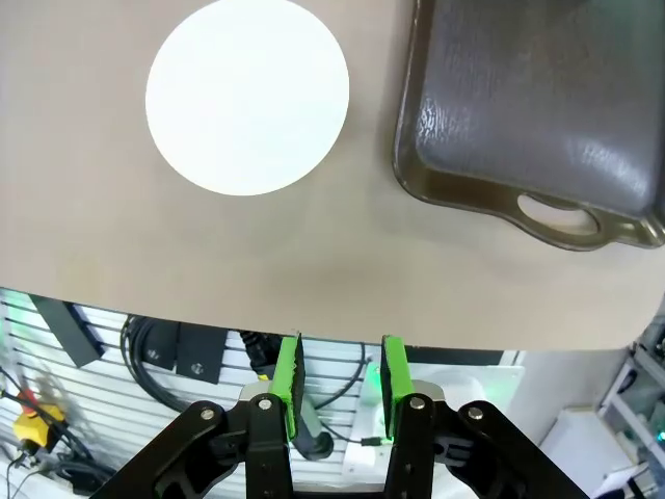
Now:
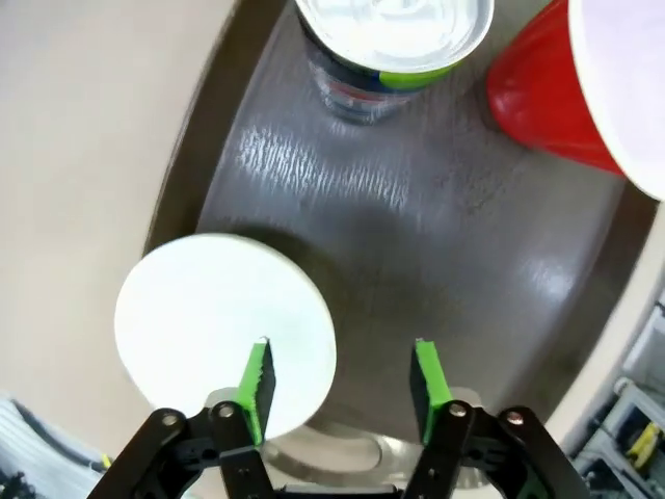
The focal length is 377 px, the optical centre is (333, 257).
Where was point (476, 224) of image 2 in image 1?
[605, 20]
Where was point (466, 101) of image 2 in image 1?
out of view
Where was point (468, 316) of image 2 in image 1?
[620, 86]
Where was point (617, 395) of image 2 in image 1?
out of view
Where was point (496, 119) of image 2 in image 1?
out of view
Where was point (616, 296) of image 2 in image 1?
out of view
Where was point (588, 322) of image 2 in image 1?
out of view
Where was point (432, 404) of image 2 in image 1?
on the gripper
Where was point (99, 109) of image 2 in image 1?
out of view
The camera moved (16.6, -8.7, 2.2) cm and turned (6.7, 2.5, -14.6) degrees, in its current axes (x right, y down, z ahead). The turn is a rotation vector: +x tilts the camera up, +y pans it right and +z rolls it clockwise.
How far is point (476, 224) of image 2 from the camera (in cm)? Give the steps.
In image 1: (605, 20)
Lens distortion: too large to triangulate
Depth by eye ≈ 20.7 cm
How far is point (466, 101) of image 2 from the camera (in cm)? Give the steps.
In image 1: out of view, so can't triangulate
Depth by eye ≈ 18.9 cm
